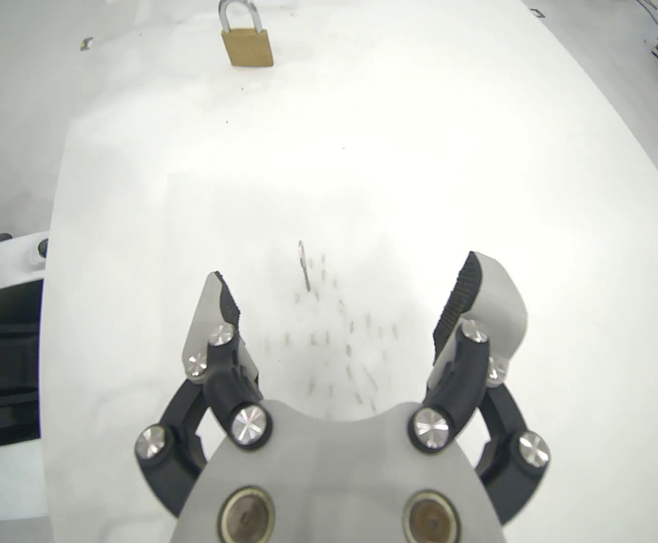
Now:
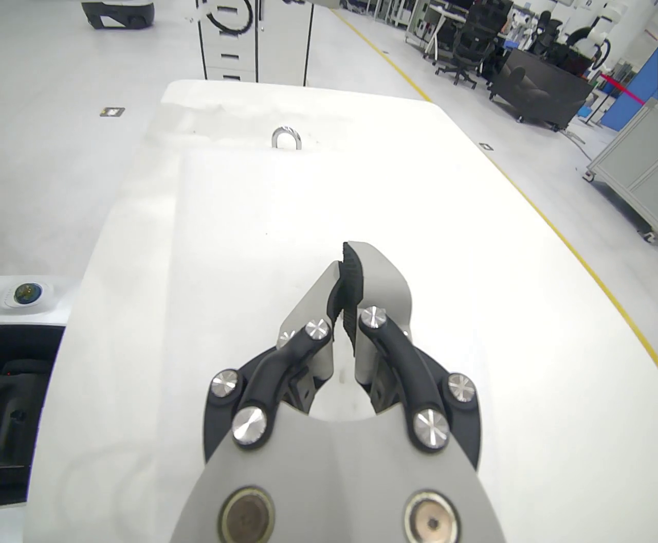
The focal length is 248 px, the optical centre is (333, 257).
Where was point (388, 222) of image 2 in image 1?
[389, 110]
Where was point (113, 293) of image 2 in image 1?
[81, 238]
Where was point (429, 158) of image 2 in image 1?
[451, 16]
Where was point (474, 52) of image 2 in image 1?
out of view
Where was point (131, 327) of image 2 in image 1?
[102, 270]
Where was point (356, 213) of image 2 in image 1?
[346, 104]
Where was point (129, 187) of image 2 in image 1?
[82, 118]
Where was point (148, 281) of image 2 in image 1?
[111, 220]
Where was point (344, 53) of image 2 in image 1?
out of view
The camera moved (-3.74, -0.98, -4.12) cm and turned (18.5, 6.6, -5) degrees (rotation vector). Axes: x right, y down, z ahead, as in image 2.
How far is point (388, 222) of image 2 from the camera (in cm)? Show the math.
Match in image 1: (389, 110)
Lens distortion: small
With the camera's turn undone = (389, 110) rotated by (-18.5, -6.6, 5) degrees = (362, 209)
Parallax in x = 362 - 388 = -26 px
Pixels from centre = 362 - 333 = 29 px
Depth = (focal length · move right - pixels from centre · move ahead) / parallax = (248 · (-3.74) - 29 · (-4.12)) / (-26) = (-927.52 - (-119.48)) / (-26) = -808.04 / (-26) = 31.1 cm
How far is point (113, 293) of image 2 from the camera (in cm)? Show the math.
Match in image 1: (81, 238)
Lens distortion: too large to triangulate
Depth by eye ≈ 19.9 cm
